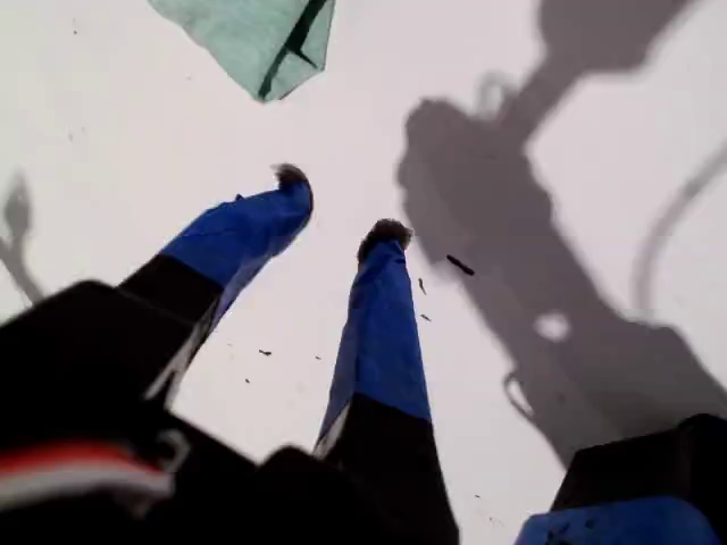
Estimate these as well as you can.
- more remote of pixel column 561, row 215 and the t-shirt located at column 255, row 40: The t-shirt located at column 255, row 40.
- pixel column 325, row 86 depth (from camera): 29.8 cm.
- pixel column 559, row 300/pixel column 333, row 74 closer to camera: Pixel column 559, row 300.
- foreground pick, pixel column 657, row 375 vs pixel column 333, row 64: Pixel column 657, row 375.
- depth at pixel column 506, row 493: 28.3 cm.
